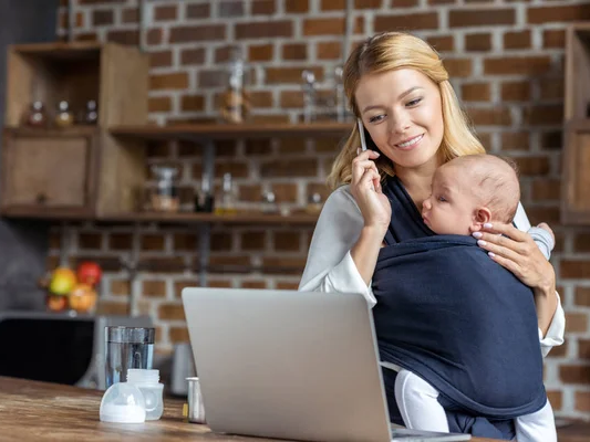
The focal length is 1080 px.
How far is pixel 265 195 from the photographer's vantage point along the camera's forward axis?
364cm

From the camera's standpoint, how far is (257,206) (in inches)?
148

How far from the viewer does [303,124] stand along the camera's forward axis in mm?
3473

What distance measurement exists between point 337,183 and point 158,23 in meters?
2.15

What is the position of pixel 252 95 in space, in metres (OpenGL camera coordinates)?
(-0.15, 0.44, -3.79)

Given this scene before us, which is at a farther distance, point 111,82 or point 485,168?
point 111,82

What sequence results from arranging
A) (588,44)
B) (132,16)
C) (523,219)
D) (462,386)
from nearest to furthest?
(462,386) → (523,219) → (588,44) → (132,16)

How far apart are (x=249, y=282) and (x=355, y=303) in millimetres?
2564

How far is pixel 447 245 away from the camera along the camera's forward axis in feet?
5.35

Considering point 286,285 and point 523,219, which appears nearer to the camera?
point 523,219

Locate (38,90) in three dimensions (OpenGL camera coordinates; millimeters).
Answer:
(-959, 490, -4007)

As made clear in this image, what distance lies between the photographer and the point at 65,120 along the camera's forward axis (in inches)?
150

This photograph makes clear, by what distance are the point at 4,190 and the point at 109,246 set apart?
427 millimetres

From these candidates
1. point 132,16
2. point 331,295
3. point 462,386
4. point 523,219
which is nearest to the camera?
point 331,295

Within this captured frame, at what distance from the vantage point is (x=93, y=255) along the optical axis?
3.99 metres

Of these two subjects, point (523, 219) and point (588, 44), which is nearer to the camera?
point (523, 219)

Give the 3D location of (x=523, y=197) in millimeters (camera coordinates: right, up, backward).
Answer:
(722, 75, -3409)

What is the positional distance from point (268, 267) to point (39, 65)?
3.83 ft

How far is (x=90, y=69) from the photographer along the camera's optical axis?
402cm

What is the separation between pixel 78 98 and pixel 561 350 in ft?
6.48

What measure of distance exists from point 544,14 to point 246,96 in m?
1.02

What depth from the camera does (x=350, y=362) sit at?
1240mm

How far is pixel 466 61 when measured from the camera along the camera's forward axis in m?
3.52
